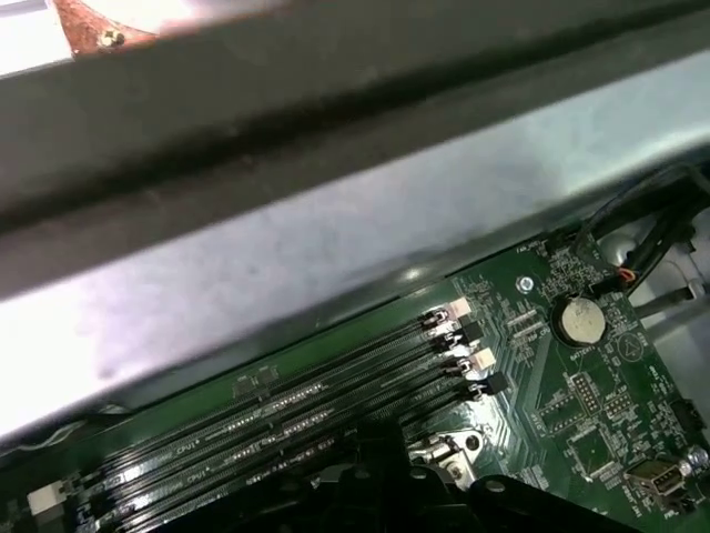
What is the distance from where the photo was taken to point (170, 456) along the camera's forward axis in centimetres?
15.3

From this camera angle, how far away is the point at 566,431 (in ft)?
0.582

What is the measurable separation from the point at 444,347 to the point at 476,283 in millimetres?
34

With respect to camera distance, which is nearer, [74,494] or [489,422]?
[74,494]

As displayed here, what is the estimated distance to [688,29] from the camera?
33 millimetres

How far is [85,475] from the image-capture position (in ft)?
0.475

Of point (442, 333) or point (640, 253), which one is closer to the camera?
point (442, 333)

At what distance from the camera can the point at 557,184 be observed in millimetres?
29

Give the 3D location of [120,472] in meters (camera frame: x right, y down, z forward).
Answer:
(-0.079, 0.069, 0.149)

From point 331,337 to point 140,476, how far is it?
0.268 ft

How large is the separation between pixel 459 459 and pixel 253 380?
0.083m

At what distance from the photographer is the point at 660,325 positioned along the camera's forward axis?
213 mm

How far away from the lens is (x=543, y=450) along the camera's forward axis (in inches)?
6.86

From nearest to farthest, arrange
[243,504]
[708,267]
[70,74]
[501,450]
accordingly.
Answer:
[70,74] < [243,504] < [501,450] < [708,267]

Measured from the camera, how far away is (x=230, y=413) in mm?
159

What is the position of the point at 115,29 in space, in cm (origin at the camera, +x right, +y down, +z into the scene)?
(-11.0, -11.3, 20.3)

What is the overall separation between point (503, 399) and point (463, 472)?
0.034 metres

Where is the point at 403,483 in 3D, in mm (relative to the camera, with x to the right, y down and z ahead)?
(13, 53, 109)

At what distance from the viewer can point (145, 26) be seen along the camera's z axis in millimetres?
204

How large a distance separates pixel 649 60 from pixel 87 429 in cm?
17.5

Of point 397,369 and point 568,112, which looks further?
point 397,369

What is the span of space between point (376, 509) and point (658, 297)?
0.197 meters

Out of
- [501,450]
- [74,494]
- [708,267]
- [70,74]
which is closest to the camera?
[70,74]
